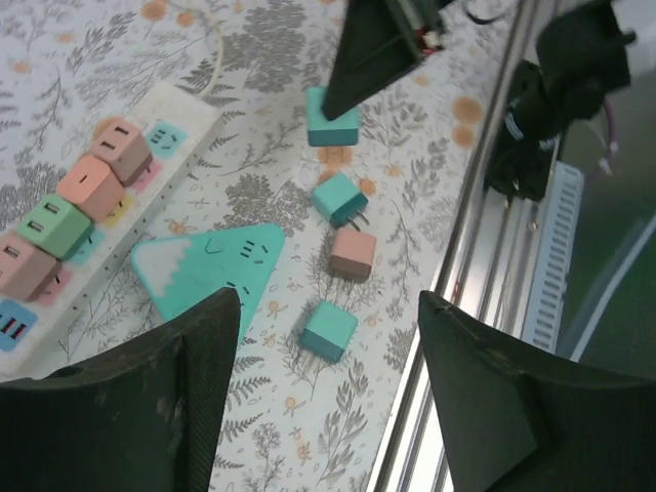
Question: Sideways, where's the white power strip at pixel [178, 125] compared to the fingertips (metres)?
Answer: That's 0.151 m to the left.

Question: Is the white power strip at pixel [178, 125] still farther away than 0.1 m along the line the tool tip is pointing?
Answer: Yep.

